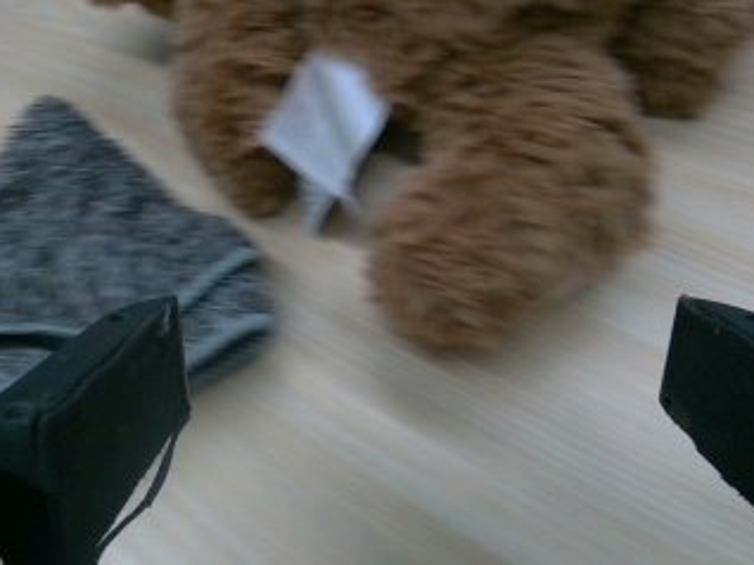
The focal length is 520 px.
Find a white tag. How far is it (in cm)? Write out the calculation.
Location: (323, 124)
Opposite edges: (301, 190), (345, 60)
Span in pixels = sqrt((345 - 301)^2 + (190 - 60)^2) = 137 px
True span ≈ 5.0 cm
Depth = focal length * true span / span in pixels = 520 * 5.0 / 137 = 19.0 cm
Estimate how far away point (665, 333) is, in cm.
16.6
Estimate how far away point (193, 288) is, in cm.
15.4
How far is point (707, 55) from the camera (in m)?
0.198
